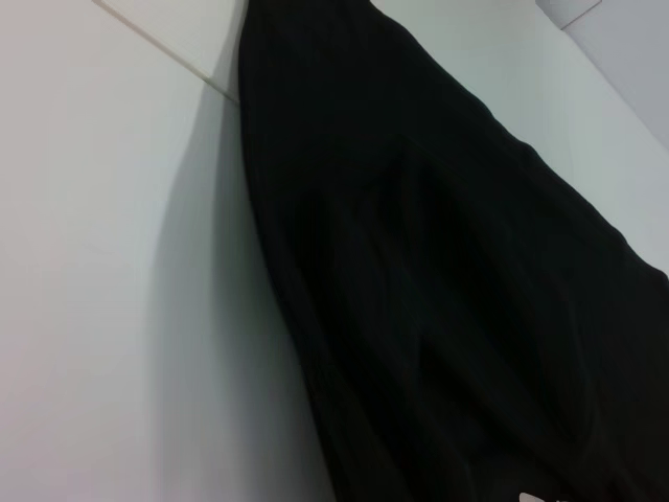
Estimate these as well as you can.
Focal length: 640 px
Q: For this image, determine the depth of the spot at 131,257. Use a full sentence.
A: The distance between the camera and the spot at 131,257 comes out to 21 centimeters.
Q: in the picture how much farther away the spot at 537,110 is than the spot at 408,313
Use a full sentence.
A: The extra depth of the spot at 537,110 over the spot at 408,313 is 32 centimeters.
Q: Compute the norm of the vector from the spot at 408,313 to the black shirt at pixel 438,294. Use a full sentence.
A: The real-world distance between the spot at 408,313 and the black shirt at pixel 438,294 is approximately 4 centimeters.
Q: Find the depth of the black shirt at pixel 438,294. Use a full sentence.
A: The camera sees the black shirt at pixel 438,294 at a depth of 34 centimeters.
